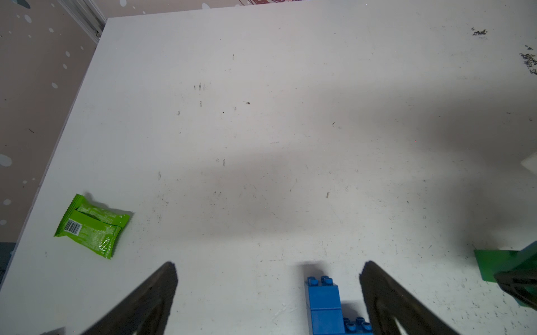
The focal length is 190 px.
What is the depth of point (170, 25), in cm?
41.5
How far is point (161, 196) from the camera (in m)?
0.274
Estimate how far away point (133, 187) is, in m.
0.281
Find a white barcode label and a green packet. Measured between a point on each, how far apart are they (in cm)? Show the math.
White barcode label: at (73, 227), depth ≈ 24.8 cm
Green packet: at (92, 226), depth ≈ 24.8 cm
Gap across the image ≈ 2.5 cm
Depth gap = 24.8 - 24.8 = 0.0 cm
Distance = √(gap across the image² + depth gap²) = √(2.5² + 0.0²) = 2.5 cm
